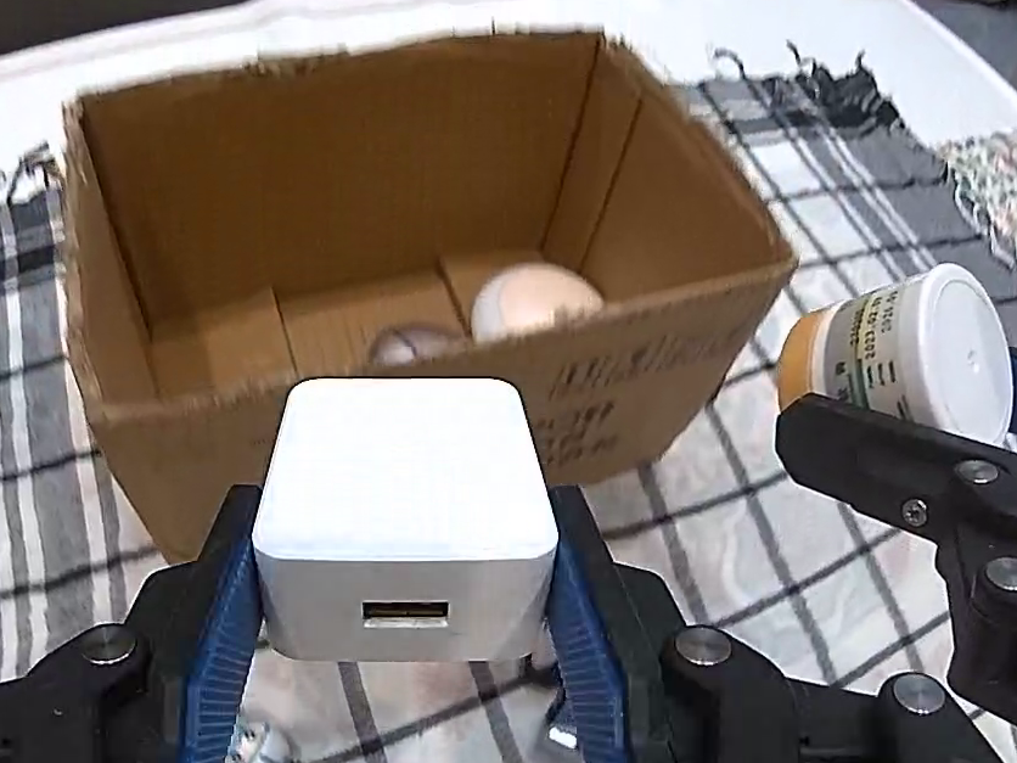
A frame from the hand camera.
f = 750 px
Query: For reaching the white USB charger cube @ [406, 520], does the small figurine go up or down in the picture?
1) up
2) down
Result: 1
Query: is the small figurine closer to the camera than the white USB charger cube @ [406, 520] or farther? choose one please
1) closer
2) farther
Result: 2
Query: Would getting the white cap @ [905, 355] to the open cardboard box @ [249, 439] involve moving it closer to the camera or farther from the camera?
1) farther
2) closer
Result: 1
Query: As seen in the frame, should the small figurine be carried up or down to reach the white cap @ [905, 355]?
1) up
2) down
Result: 1
